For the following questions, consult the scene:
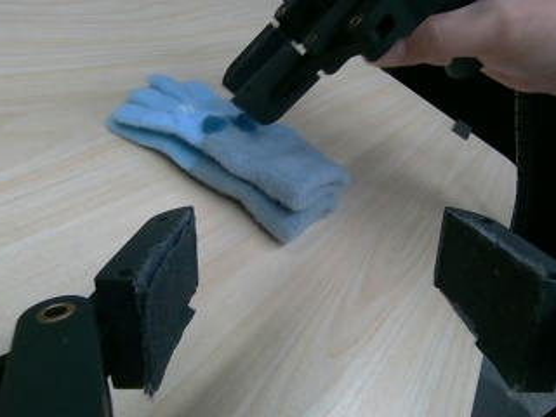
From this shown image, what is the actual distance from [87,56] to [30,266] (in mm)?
165

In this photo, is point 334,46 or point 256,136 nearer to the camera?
point 334,46

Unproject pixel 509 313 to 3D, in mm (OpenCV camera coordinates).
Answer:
(46, 21, 73)

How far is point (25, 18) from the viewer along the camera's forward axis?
250 millimetres

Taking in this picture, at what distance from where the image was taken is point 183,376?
0.446 ft

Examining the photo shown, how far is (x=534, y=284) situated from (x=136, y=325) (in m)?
0.07

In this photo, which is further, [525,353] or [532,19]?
[532,19]

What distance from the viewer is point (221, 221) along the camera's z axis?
195mm

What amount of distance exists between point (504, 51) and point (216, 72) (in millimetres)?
203

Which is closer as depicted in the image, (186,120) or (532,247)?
(532,247)

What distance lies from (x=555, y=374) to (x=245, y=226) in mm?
149

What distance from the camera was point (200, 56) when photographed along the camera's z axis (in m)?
0.31

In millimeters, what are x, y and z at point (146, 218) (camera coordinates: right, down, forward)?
(-62, 4, 178)

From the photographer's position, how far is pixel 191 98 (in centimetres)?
22.6

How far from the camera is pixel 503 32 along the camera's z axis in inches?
7.01

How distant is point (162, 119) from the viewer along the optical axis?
202 mm

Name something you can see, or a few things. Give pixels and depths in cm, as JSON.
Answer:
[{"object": "top glove", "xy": [273, 164], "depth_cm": 19.3}]

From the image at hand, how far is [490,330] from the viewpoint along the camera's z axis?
7.9cm
